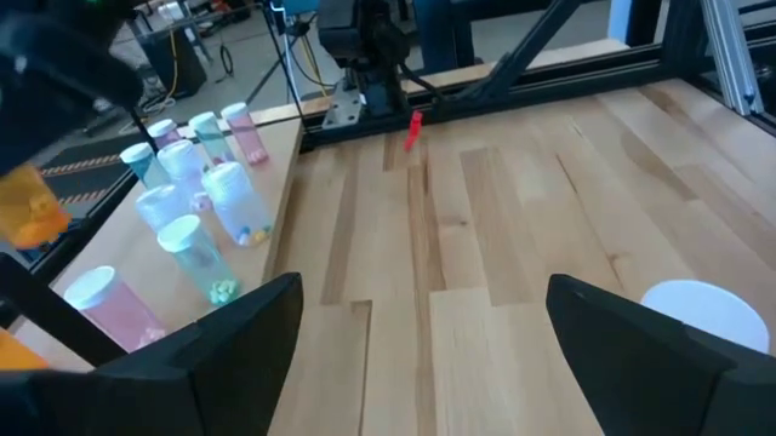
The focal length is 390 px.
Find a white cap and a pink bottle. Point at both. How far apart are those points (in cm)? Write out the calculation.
White cap: pixel (176, 236), depth ≈ 23.6 cm
Pink bottle: pixel (235, 114), depth ≈ 39.6 cm
Gap across the image ≈ 12.1 cm
Depth gap = 39.6 − 23.6 = 16.0 cm
Total distance = √(gap across the image² + depth gap²) = √(12.1² + 16.0²) = 20.1 cm
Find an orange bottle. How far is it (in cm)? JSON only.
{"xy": [33, 217], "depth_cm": 42.8}
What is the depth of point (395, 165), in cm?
44.9
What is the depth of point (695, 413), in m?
0.06
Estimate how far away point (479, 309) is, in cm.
27.5
